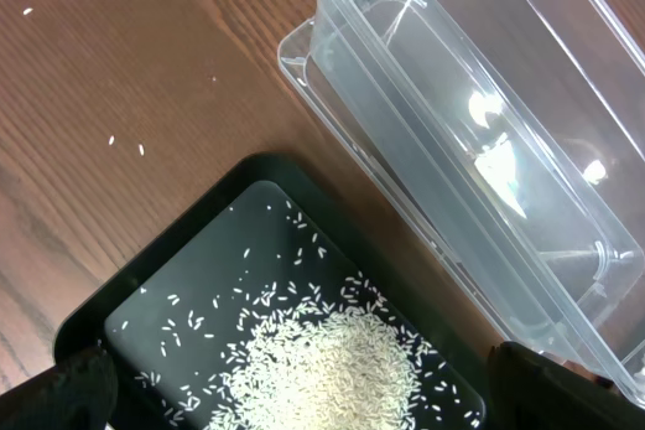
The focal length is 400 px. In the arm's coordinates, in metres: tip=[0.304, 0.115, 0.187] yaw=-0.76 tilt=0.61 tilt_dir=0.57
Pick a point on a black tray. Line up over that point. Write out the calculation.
Black tray: at (140, 425)
Spot straight below the gripper: (252, 307)
Offset right in the picture ≈ -0.071 m
Offset up in the picture ≈ -0.077 m
Picture right, in the arm's axes = (cos(yaw), sin(yaw)) = (cos(-0.76), sin(-0.76)) = (0.725, -0.689)
Picture up, in the arm's axes = (-sin(yaw), cos(yaw)) = (0.689, 0.725)
Move = offset right × picture right + offset up × picture up = -0.071 × (0.725, -0.689) + (-0.077) × (0.689, 0.725) = (-0.105, -0.007) m
New position = tip + move = (0.304, 0.115) + (-0.105, -0.007) = (0.199, 0.108) m
Length of the move = √((-0.105)² + (-0.007)²) = 0.105 m
Lined up already (within 0.02 m)? 0.105 ≥ 0.02, so no
